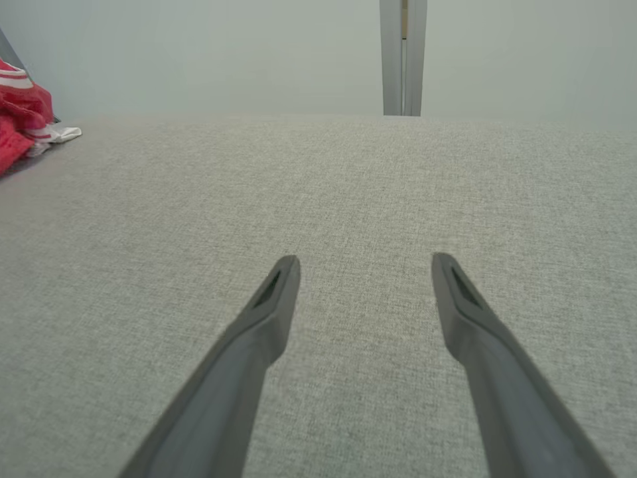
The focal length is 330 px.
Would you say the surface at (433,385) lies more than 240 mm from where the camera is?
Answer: No.
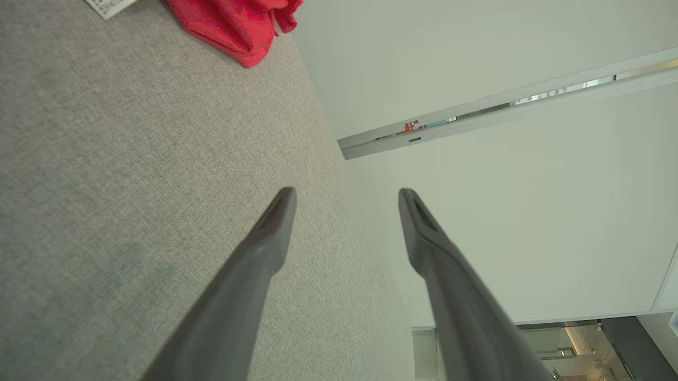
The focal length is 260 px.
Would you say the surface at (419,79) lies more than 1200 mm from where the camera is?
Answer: No.
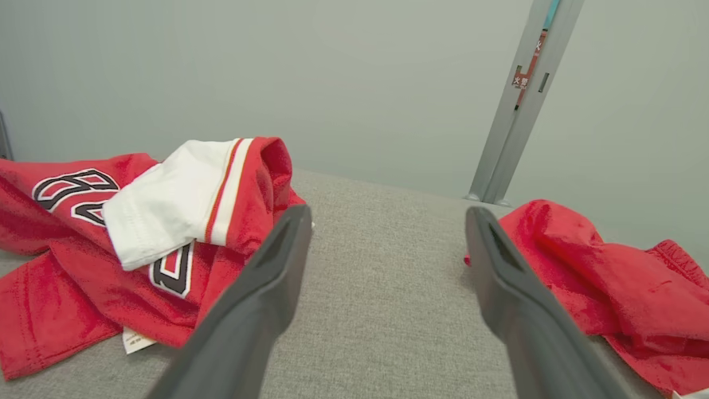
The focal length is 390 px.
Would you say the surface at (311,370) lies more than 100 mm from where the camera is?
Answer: Yes.
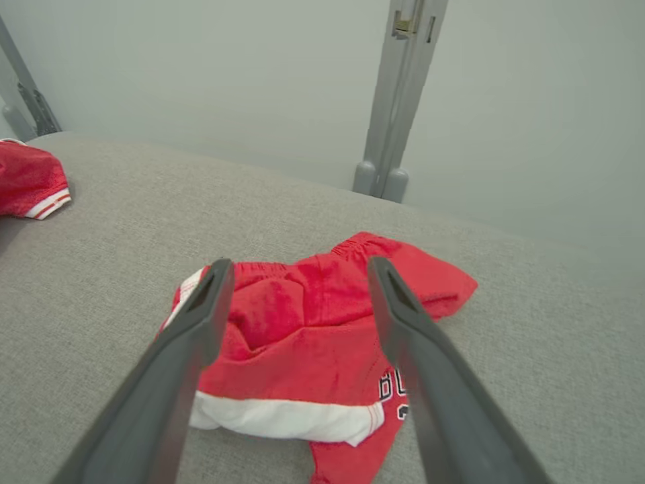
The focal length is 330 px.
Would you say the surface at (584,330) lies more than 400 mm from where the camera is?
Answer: No.
